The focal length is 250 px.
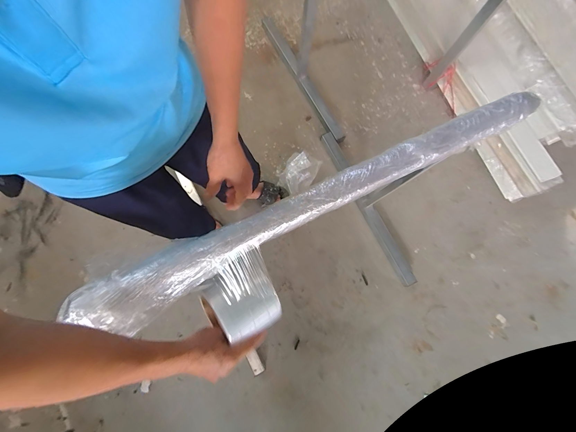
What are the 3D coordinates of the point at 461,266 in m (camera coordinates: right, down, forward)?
(0.749, 0.218, 1.101)

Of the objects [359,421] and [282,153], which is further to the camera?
[282,153]

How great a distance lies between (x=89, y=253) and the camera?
1.098m

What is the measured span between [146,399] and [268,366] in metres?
0.490

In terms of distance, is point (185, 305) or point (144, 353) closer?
point (144, 353)

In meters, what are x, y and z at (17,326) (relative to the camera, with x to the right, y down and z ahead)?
(-0.247, 0.100, 0.232)

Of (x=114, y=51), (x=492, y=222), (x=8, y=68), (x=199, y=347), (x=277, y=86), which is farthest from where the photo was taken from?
(x=277, y=86)

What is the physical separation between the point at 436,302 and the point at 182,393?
3.591 feet

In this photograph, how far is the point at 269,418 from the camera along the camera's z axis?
0.971 m

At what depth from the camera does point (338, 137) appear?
49.23 inches

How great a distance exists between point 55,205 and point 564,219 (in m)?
2.210

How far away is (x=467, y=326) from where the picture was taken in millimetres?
1032

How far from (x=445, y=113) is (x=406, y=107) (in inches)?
7.47

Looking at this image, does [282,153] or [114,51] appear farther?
[282,153]

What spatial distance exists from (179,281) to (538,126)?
4.591 ft

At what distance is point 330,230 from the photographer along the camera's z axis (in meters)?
1.162

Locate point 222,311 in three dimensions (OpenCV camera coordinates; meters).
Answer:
(-0.101, 0.148, 0.394)

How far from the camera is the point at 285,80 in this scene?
133.8cm

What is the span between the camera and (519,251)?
1.082m

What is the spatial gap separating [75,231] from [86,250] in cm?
10.2

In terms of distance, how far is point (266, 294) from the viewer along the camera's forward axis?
1.403 ft

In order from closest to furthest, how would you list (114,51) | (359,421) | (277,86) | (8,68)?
(8,68) → (114,51) → (359,421) → (277,86)

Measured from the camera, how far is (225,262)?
375mm
